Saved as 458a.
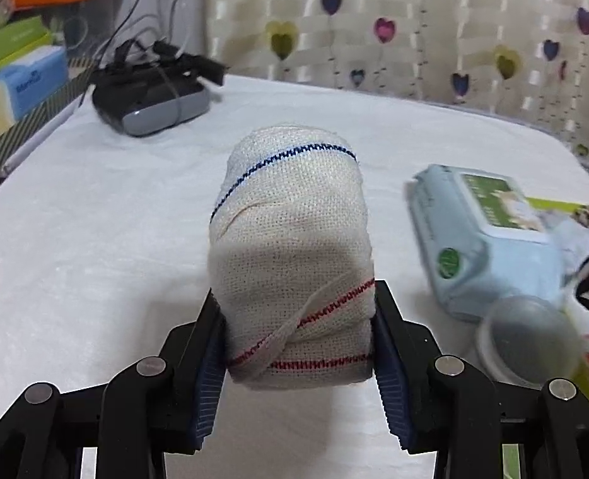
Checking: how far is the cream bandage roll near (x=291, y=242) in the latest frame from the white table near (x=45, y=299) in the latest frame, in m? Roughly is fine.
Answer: 0.25m
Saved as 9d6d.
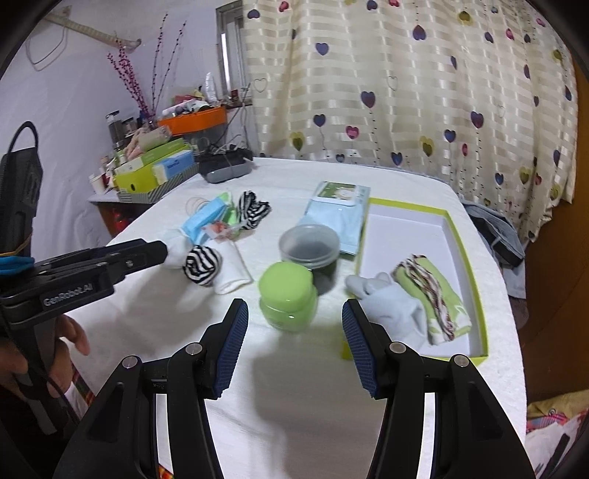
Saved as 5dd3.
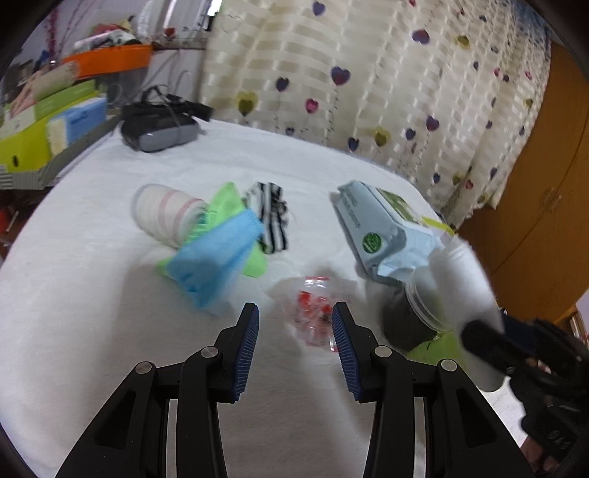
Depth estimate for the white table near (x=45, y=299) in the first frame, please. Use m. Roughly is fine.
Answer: 0.25m
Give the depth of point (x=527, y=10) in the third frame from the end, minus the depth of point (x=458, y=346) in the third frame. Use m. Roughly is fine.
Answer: 0.43m
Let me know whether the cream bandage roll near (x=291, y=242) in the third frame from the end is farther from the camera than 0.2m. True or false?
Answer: False
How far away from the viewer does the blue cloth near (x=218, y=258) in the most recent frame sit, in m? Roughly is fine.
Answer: 0.15m
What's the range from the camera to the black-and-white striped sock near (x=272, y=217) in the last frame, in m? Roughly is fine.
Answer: 0.21m
